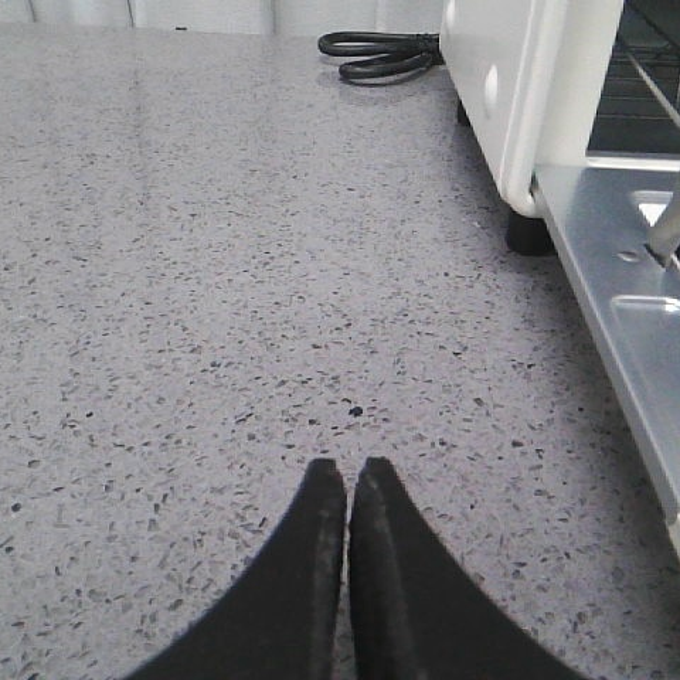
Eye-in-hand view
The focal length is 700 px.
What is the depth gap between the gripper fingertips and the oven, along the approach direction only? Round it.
0.10 meters
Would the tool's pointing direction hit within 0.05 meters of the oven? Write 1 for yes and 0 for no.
0
